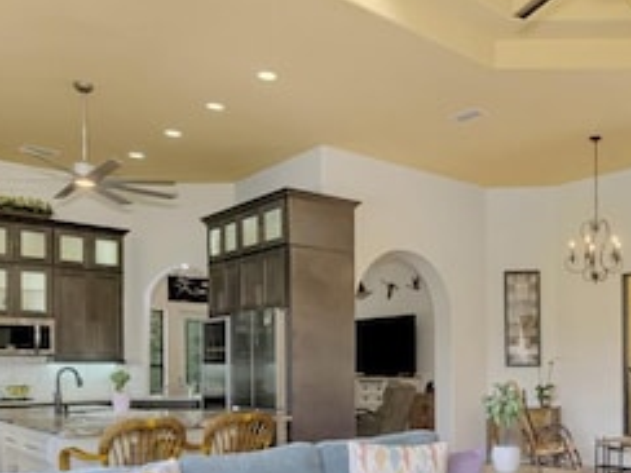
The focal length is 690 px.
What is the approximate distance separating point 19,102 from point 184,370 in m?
3.72

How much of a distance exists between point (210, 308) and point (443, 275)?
258cm

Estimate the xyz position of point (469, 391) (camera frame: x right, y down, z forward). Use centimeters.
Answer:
(182, 182, 766)

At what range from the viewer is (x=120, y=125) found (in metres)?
6.81

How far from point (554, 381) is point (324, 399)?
3.11m

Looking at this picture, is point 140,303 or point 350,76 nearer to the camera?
point 350,76

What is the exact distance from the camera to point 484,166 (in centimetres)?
751

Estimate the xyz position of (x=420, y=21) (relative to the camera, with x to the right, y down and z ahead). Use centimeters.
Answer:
(72, -135, 469)

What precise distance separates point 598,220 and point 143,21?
507 cm

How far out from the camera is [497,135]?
6.49 metres

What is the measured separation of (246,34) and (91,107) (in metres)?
2.08

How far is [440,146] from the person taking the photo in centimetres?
689

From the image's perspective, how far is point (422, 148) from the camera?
699cm

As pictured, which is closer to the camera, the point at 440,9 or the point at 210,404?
the point at 440,9

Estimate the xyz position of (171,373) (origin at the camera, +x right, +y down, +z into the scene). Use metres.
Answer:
(-1.69, 1.73, 8.67)

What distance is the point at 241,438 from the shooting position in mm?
4616

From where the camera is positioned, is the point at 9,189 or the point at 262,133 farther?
the point at 9,189

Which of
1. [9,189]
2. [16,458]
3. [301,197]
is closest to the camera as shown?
[16,458]

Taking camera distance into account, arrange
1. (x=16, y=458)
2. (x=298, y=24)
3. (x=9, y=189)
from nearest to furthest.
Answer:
1. (x=298, y=24)
2. (x=16, y=458)
3. (x=9, y=189)

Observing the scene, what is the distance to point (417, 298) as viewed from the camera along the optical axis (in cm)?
1074

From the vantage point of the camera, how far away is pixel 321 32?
4.73 meters

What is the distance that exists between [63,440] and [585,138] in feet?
16.8

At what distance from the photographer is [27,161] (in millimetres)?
8264
